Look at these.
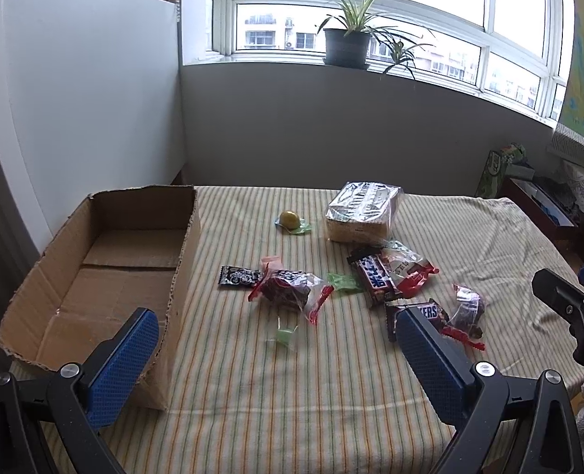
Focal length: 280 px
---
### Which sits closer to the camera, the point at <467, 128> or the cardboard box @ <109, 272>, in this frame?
cardboard box @ <109, 272>

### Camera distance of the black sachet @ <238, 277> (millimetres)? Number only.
298

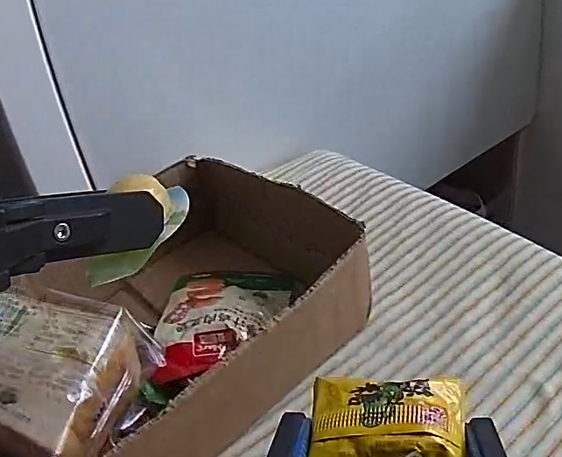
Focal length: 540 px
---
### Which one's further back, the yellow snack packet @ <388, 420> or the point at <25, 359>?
point at <25, 359>

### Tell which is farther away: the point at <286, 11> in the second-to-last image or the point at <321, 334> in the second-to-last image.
point at <286, 11> in the second-to-last image

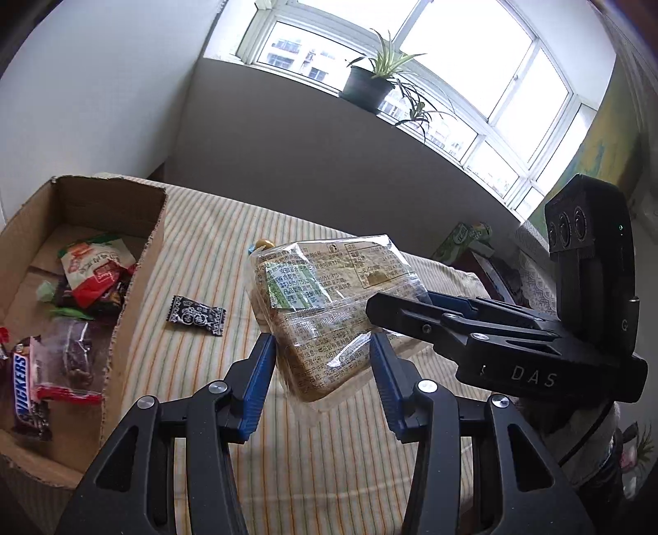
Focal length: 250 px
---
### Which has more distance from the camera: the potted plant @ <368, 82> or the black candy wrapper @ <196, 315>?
potted plant

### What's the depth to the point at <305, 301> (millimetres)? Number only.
130

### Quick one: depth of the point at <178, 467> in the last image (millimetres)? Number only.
109

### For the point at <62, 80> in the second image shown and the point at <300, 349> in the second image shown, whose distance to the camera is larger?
point at <62, 80> in the second image shown

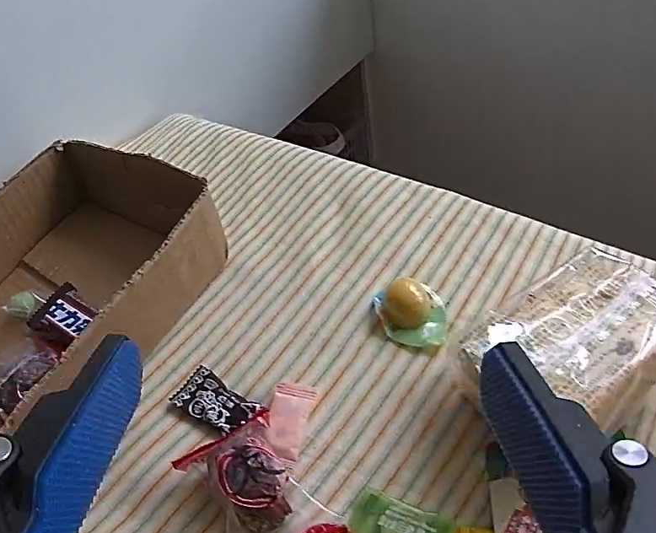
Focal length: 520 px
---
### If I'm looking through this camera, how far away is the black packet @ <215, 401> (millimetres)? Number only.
266

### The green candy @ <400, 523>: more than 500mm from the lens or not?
no

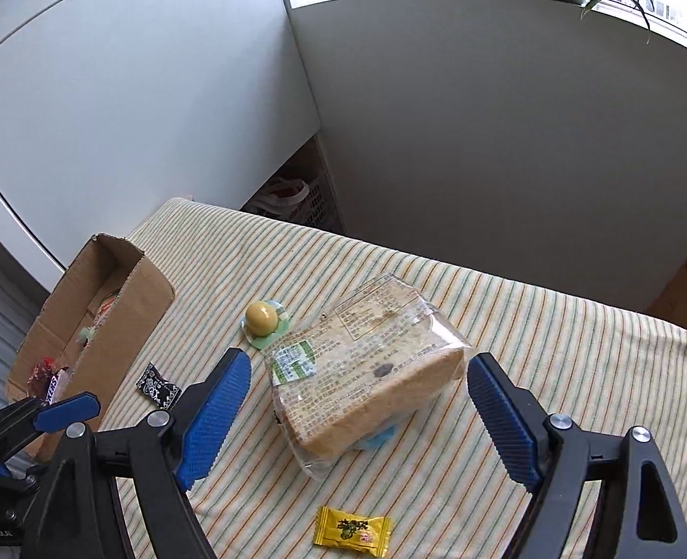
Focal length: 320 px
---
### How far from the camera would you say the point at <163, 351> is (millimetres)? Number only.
266

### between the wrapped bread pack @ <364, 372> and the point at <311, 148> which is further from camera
point at <311, 148>

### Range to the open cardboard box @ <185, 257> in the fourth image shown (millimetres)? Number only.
293

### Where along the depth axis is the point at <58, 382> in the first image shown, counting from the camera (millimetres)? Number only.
51

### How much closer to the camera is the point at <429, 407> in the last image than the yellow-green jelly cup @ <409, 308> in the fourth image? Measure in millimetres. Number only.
95

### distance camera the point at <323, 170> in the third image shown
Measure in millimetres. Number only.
748

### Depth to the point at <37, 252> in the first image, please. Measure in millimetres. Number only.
238

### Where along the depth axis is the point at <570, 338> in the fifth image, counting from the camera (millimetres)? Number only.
188

